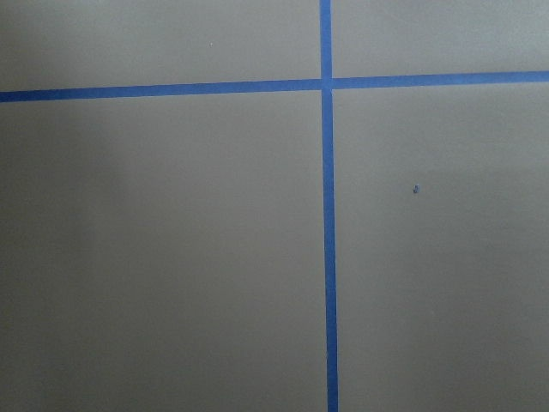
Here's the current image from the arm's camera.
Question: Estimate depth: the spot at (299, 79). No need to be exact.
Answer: Depth: 37 cm.

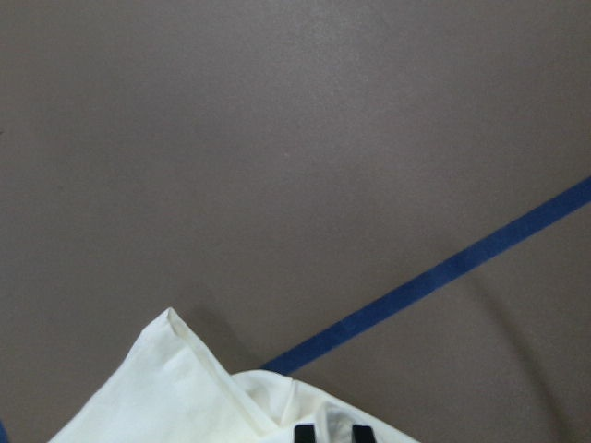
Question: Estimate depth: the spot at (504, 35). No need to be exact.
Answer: Depth: 21 cm.

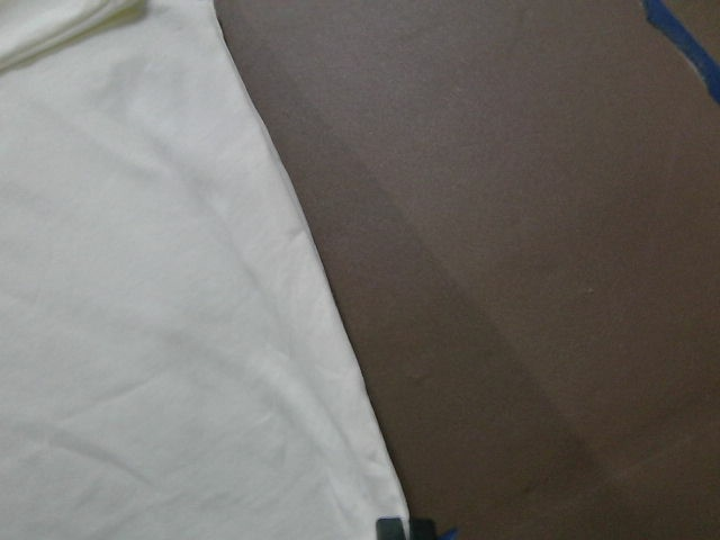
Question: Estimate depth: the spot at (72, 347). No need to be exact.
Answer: Depth: 24 cm.

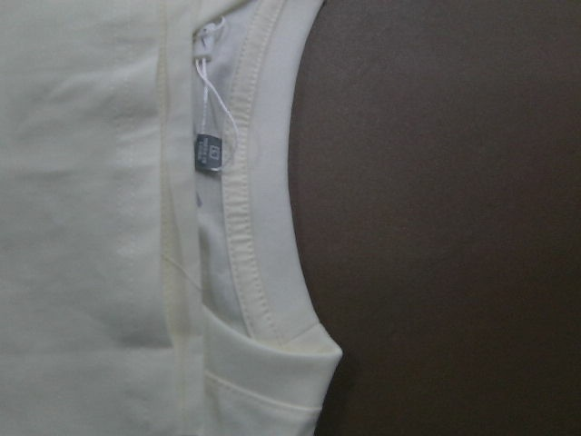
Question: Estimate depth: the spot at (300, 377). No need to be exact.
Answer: Depth: 17 cm.

